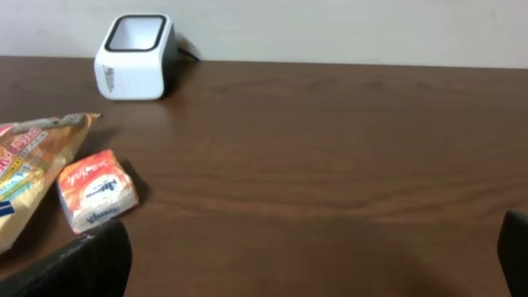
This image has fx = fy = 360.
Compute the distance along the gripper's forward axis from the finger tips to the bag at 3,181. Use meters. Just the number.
0.165
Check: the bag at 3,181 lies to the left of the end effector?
Yes
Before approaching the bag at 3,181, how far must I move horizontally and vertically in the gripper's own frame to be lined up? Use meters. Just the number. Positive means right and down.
-0.242, 0.093
